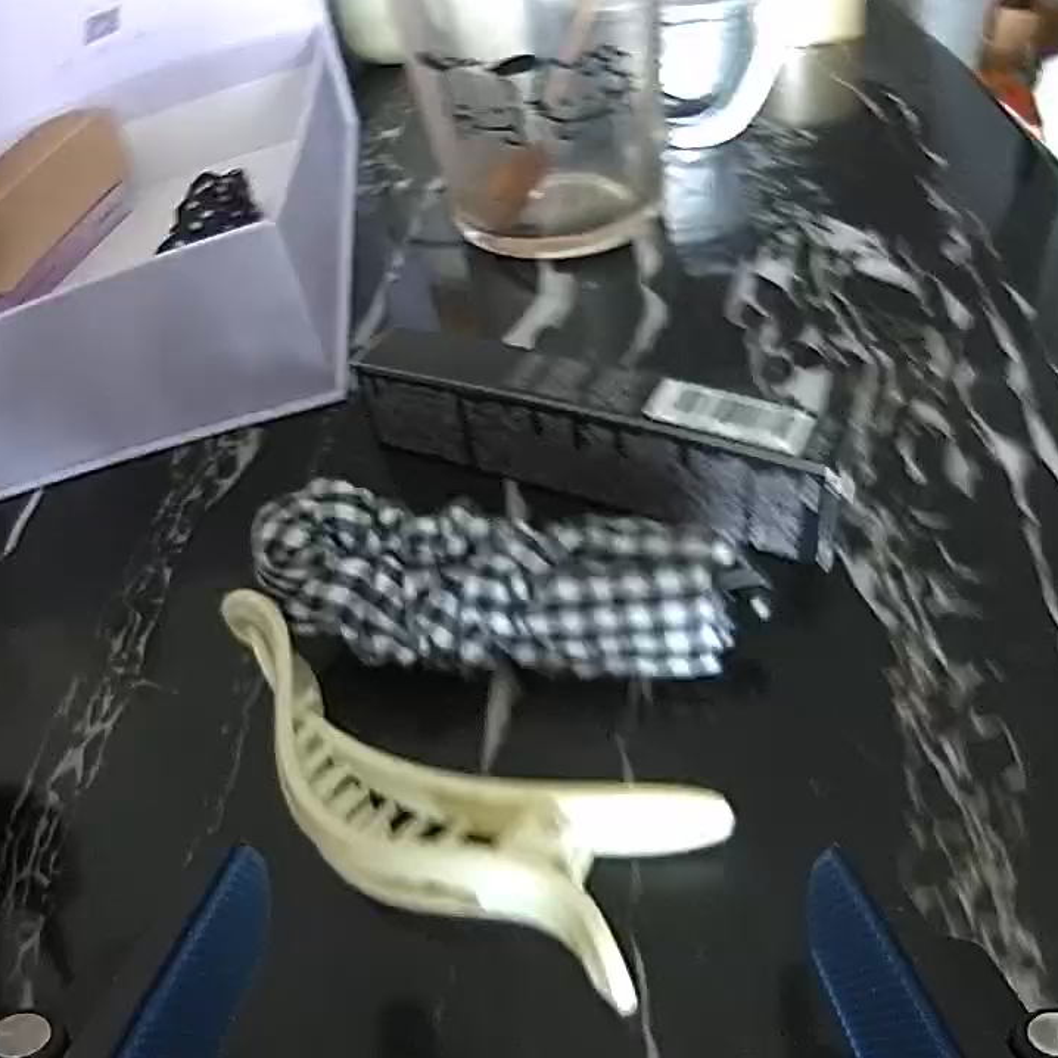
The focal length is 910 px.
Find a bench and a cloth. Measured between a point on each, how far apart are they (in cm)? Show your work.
Bench: pixel (1001, 629), depth ≈ 16.8 cm
Cloth: pixel (498, 585), depth ≈ 16.6 cm
Difference across the image ≈ 10.2 cm
Depth difference = 16.8 − 16.6 = 0.2 cm
Straight-line distance = √(difference across the image² + depth difference²) = √(10.2² + 0.2²) = 10.2 cm
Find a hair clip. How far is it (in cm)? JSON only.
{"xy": [463, 821], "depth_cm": 14.0}
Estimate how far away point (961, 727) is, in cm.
15.6
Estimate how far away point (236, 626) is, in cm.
18.0
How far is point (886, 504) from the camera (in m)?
0.193
